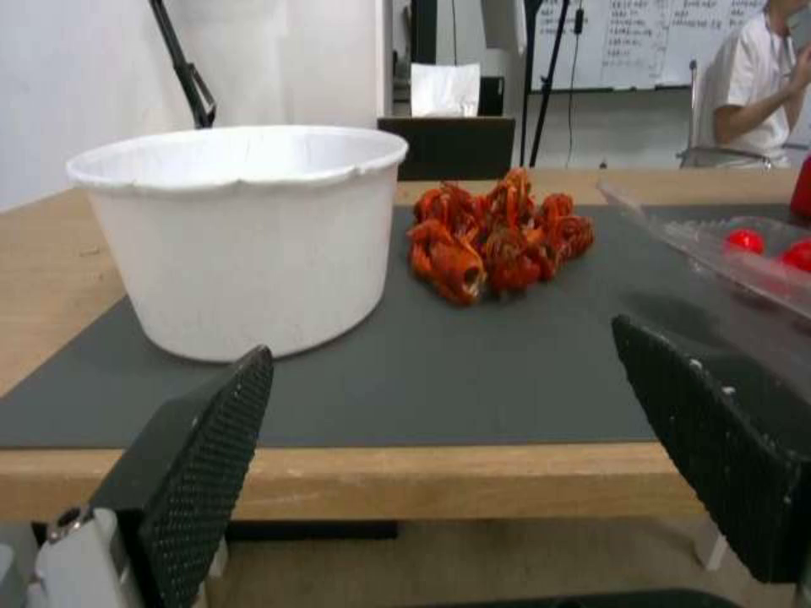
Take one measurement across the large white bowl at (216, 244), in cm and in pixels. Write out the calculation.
True span: about 17.7 cm
Edges: (113, 255), (390, 228)
Span in the image = sqrt((390 - 113)^2 + (255 - 228)^2) = 278 px
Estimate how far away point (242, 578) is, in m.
1.050
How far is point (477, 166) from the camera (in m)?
0.702
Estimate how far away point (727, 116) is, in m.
1.852
